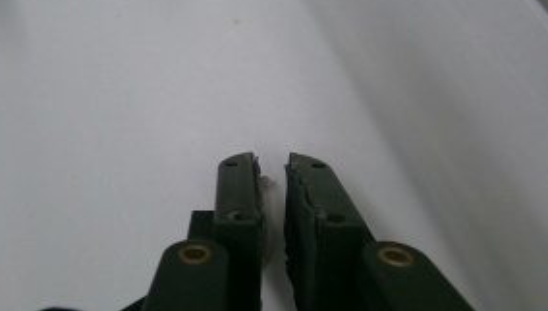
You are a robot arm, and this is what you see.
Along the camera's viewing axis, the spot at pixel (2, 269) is 12 centimeters out.
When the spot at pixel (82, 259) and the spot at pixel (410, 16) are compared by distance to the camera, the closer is the spot at pixel (82, 259).
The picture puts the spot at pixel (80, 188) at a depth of 12 centimeters.
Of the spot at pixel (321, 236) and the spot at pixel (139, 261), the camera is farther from the spot at pixel (139, 261).
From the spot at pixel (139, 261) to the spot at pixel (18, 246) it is 4 centimeters.
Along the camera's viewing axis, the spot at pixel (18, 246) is 12 centimeters out.
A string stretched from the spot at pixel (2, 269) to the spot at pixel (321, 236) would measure 10 centimeters.
